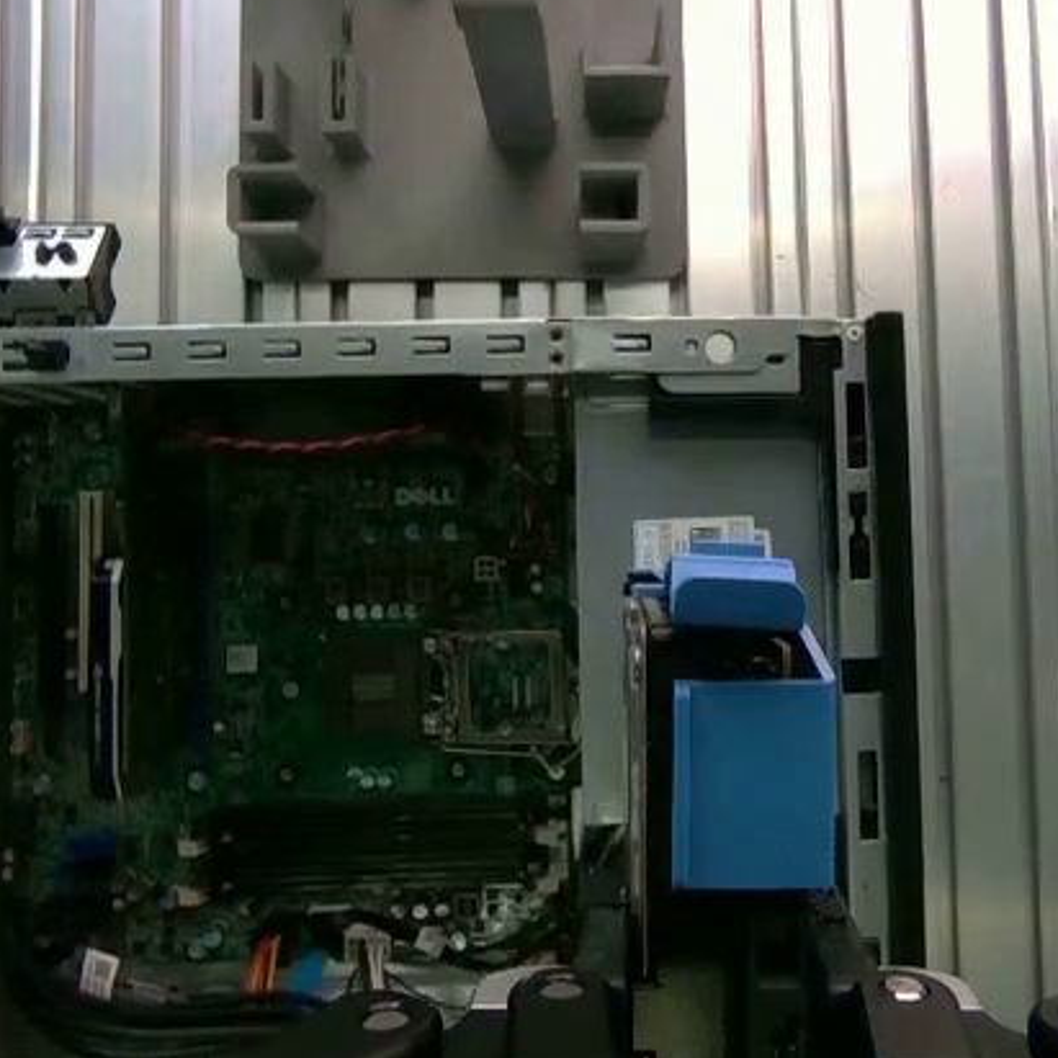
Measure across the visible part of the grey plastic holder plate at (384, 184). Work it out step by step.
True size ≈ 19.2 cm
Edge pixels: (245, 68), (678, 68)
Size in pixels = 678 − 245 = 433 px
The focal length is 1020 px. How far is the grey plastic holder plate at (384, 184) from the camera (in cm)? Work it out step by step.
Distance = focal length × true size / size in pixels = 1020 × 19.2 / 433 = 45.2 cm
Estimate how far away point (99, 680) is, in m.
0.373
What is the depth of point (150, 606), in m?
0.393
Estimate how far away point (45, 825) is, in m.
0.435
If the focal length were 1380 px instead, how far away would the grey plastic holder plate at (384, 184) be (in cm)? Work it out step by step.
Distance = focal length × true size / size in pixels = 1380 × 19.2 / 433 = 61.2 cm
